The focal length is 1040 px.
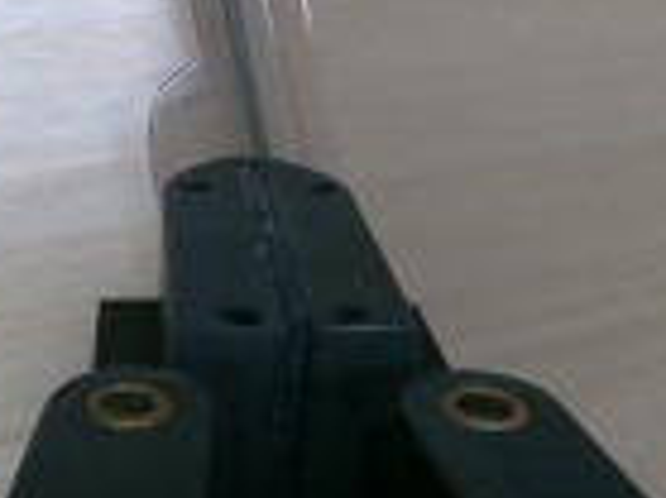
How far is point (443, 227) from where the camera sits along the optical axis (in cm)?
12.3

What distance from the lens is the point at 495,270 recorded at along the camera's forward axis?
122 mm

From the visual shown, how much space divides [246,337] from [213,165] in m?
0.031

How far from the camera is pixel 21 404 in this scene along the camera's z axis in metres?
0.114

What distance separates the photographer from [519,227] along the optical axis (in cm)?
13.1

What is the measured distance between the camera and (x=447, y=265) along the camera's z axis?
11.9cm

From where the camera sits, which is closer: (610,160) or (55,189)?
(55,189)

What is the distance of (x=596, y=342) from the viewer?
12.9 centimetres

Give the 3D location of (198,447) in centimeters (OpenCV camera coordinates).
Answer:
(-0.9, 1.3, 7.0)

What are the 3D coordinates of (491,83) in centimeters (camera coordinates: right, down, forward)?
(1.9, -2.1, 13.5)

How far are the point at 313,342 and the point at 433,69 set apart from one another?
0.063m

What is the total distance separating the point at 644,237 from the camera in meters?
0.137

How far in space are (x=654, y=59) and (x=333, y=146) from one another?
0.047m

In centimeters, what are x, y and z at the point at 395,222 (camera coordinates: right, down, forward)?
(0.7, -0.3, 11.8)

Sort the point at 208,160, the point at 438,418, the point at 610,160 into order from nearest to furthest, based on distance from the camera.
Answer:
1. the point at 438,418
2. the point at 208,160
3. the point at 610,160

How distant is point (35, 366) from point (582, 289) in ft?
0.219

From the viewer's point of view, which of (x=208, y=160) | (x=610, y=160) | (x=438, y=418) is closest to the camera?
(x=438, y=418)

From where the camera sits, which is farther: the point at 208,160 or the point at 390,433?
the point at 208,160

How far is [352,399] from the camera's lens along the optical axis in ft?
0.269

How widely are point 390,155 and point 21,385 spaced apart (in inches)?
1.96

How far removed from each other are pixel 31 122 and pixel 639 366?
76mm

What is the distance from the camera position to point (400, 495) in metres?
0.077

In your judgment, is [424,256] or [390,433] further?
[424,256]
